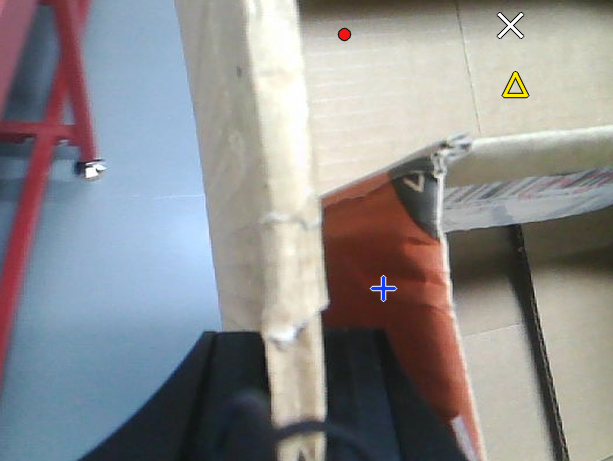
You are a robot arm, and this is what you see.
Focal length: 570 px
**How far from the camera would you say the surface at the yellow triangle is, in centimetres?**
approx. 32 cm

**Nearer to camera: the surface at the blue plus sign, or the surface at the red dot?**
the surface at the blue plus sign

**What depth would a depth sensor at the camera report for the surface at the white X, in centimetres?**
approx. 33 cm

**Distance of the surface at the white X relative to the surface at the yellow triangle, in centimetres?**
approx. 4 cm

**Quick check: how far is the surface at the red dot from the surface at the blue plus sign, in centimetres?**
approx. 18 cm

